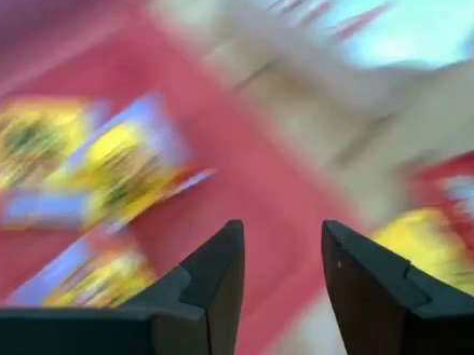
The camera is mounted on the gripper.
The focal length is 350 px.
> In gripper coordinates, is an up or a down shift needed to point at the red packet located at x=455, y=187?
In the tool frame, the vertical direction toward the red packet located at x=455, y=187 is down.
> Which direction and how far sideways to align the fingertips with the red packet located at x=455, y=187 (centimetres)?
13.6 cm to the right or so.
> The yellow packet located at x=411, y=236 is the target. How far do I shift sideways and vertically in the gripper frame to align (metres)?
Move 0.097 m to the right and 0.065 m down.
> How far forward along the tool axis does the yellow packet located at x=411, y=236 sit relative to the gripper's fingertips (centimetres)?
Around 11.1 cm to go.
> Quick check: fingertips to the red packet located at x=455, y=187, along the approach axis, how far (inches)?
Estimated 5.4 in.
